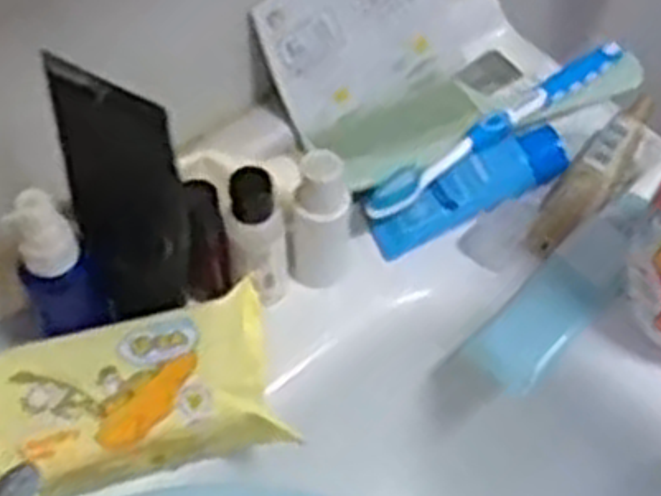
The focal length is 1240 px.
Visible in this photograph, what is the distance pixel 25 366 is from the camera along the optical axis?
1.774 ft

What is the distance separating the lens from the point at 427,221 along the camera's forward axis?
24.30 inches

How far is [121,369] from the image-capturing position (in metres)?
0.534

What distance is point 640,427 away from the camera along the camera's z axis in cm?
59.7

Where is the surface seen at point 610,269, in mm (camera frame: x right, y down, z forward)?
(134, 10, 586)

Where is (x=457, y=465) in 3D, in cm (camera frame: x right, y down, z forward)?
(6.4, 10.9, 61.7)

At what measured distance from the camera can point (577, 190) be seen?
2.042ft

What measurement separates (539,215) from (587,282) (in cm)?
4.6

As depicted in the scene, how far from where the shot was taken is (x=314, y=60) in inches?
24.96

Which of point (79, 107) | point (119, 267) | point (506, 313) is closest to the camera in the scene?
point (79, 107)

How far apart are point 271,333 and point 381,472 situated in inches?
3.51

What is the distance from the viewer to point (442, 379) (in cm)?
61.8

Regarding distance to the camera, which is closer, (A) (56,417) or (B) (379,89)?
(A) (56,417)

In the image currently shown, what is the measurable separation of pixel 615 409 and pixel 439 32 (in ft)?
0.747

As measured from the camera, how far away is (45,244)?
51.4 centimetres

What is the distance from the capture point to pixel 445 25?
26.77 inches

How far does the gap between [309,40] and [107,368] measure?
0.200 metres

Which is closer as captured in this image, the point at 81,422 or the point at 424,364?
the point at 81,422

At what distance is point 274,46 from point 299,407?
0.586 ft

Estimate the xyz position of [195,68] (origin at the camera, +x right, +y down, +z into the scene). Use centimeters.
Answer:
(-6.7, -8.9, 62.5)

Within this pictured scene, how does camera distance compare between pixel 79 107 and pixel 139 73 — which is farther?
pixel 139 73

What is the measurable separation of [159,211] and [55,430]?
0.332 ft

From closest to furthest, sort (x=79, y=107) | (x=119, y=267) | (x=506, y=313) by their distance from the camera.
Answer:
(x=79, y=107) → (x=119, y=267) → (x=506, y=313)
